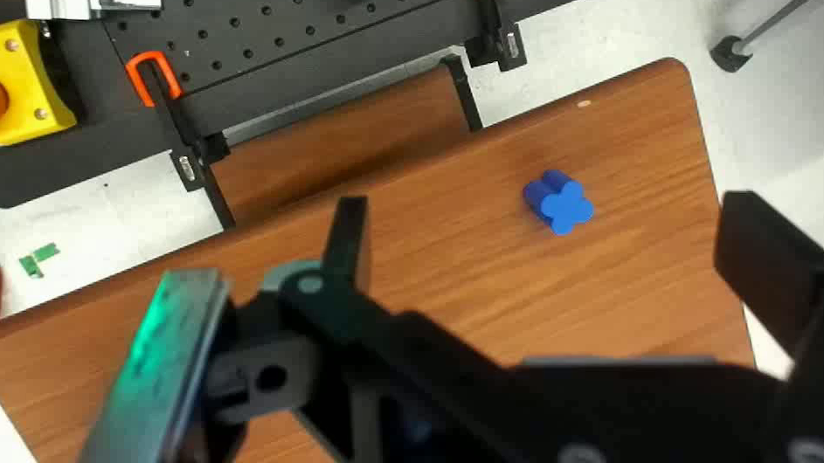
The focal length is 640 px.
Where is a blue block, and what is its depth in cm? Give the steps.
Location: (562, 203)
Opposite edges: (542, 177), (575, 226)
Apparent size = √((575 − 542)² + (226 − 177)²) = 59 px
Real size ≈ 4.8 cm
Depth = focal length × real size ÷ apparent size = 640 × 4.8 ÷ 59 = 52.1 cm
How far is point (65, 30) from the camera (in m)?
0.468
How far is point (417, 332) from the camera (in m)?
0.093
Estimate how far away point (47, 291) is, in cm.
119.3
